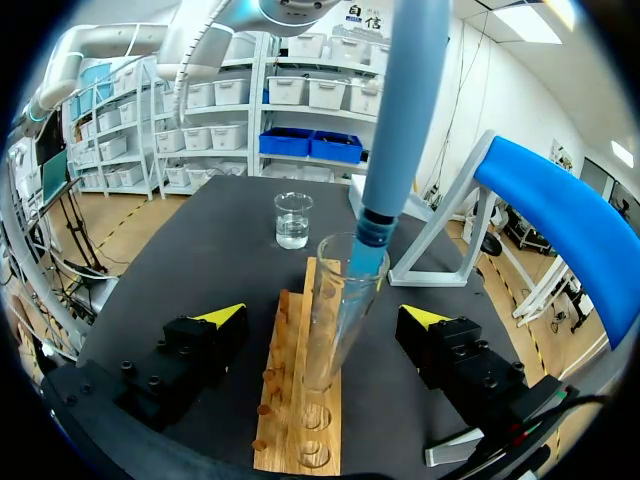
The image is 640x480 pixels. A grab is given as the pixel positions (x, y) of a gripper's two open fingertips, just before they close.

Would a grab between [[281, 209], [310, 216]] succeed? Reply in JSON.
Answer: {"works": false, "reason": "too_narrow"}

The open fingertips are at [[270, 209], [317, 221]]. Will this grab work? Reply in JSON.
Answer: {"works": true}

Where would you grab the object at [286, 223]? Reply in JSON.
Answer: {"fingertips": [[268, 215], [317, 217]]}

